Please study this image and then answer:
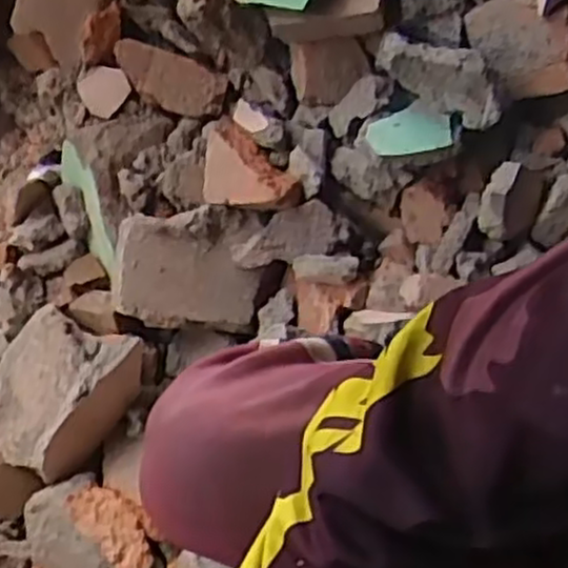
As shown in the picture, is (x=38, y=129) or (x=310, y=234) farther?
(x=38, y=129)

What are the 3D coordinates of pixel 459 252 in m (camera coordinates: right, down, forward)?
(0.184, -0.033, 0.868)

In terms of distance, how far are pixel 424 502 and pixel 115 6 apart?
28.57 inches

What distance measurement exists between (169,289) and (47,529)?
0.279m

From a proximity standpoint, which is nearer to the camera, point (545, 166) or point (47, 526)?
point (47, 526)

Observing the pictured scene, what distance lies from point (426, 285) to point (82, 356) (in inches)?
14.53

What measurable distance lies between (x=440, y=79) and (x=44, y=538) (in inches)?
24.32

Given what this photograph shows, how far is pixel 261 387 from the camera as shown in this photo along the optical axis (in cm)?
49.1

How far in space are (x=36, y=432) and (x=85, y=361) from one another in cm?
8.9

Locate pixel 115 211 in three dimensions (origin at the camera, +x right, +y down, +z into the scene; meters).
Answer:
(-0.196, -0.084, 0.916)

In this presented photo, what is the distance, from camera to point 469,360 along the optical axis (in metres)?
0.362

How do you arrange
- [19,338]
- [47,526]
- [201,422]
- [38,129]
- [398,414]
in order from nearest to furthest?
1. [398,414]
2. [201,422]
3. [47,526]
4. [19,338]
5. [38,129]

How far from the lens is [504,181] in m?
0.843

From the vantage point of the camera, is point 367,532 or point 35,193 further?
point 35,193

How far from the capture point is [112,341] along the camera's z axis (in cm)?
84.4

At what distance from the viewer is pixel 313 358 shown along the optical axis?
20.44 inches

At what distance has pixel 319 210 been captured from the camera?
0.882 m

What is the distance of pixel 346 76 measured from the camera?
0.930 m

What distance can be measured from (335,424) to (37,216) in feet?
2.161

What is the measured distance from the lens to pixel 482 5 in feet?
2.833

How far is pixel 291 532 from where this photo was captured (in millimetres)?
414

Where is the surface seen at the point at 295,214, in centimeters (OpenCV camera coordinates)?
(1.1, -7.6, 87.5)

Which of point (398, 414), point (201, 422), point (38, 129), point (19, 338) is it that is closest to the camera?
point (398, 414)
